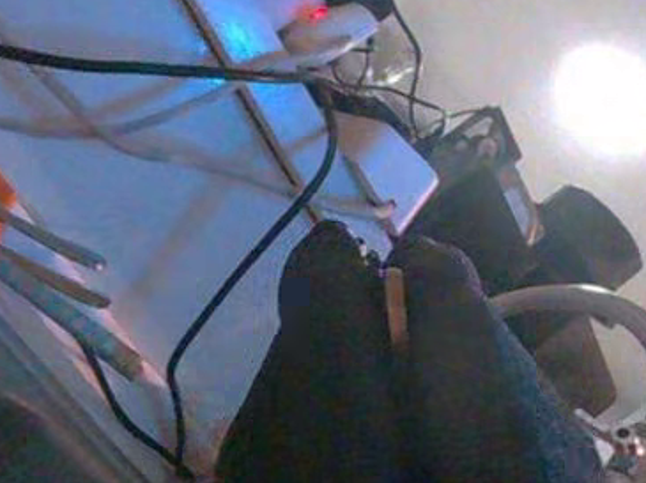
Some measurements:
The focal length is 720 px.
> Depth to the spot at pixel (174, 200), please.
Approximately 49.4 cm.
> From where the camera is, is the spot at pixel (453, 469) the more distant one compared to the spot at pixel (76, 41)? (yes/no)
no
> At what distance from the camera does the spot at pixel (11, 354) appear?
Estimated at 41.0 cm.
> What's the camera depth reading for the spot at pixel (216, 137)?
It's 49.1 cm away.
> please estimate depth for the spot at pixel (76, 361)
The camera is 49.2 cm from the spot at pixel (76, 361).
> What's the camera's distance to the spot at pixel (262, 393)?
Looks like 6.9 cm.
